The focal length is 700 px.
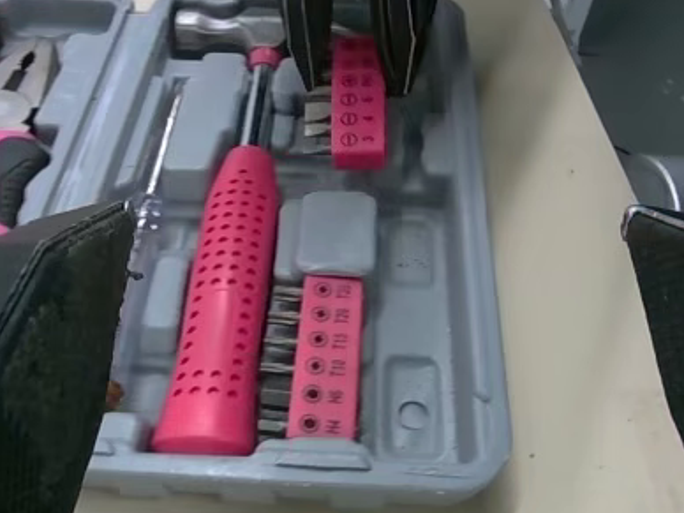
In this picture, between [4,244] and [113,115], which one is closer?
[4,244]

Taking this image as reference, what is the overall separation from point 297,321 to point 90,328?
97 mm

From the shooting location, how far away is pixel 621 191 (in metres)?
0.224

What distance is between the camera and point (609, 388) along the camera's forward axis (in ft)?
0.582

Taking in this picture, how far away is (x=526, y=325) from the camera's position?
0.628 ft

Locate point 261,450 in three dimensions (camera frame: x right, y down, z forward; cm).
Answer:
(-1.8, 4.2, 15.0)

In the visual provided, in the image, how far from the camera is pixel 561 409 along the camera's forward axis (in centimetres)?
17.4

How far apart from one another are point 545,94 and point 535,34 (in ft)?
0.130

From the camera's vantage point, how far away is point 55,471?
7.2 centimetres

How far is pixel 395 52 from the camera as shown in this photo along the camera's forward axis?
8.43 inches

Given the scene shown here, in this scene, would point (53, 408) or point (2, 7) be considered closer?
point (53, 408)

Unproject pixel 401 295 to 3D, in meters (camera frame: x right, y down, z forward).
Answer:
(0.016, 0.011, 0.191)

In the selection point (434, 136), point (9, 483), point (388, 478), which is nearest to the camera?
point (9, 483)

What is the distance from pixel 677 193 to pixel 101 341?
0.341m

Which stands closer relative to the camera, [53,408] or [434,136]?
[53,408]

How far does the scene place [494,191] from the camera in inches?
8.85

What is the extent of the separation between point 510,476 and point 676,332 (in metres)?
0.088

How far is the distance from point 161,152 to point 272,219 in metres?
0.051

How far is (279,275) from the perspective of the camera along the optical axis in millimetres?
186

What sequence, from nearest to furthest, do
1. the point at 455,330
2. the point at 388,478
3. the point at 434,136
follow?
the point at 388,478 → the point at 455,330 → the point at 434,136

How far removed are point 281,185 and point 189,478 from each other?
0.099 meters

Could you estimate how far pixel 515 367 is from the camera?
0.599ft

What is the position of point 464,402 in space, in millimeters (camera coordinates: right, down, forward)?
(29, 35, 165)
